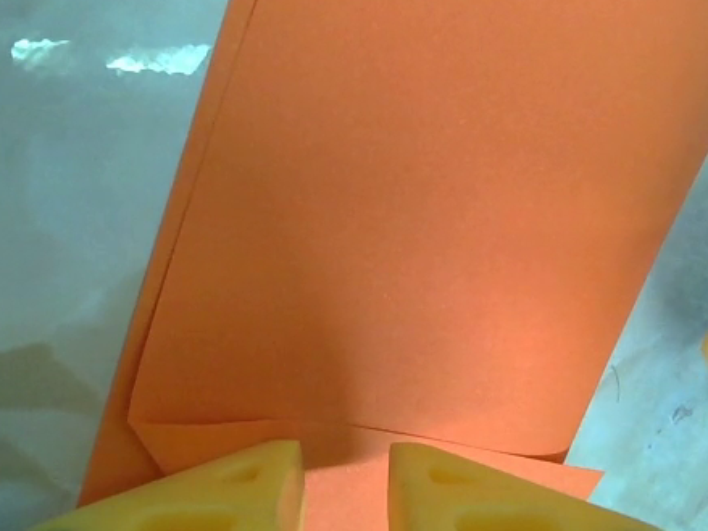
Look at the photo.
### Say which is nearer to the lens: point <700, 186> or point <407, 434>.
point <407, 434>

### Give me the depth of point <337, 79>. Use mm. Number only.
76

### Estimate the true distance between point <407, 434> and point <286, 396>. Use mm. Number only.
28

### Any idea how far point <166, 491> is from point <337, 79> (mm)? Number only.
52

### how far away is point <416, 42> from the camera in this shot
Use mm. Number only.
81

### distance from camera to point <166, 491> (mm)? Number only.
74

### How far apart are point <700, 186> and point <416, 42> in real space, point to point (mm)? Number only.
97

